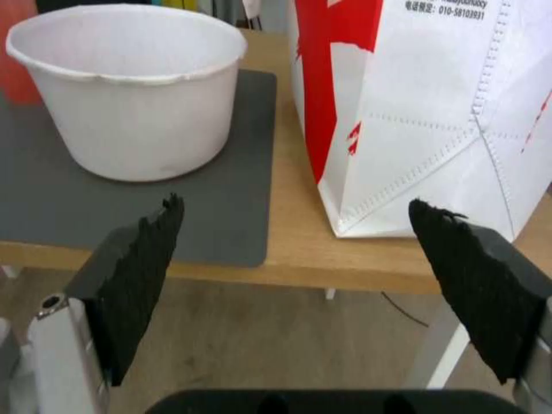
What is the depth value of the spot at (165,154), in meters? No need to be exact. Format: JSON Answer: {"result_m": 0.29}
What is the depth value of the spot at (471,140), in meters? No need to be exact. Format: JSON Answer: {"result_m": 0.23}
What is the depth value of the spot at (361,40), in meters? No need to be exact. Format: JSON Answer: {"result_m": 0.21}
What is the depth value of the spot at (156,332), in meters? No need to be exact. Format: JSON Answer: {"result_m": 1.04}
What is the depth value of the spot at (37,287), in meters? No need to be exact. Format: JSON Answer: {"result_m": 1.09}
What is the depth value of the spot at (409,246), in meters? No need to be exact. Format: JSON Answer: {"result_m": 0.29}
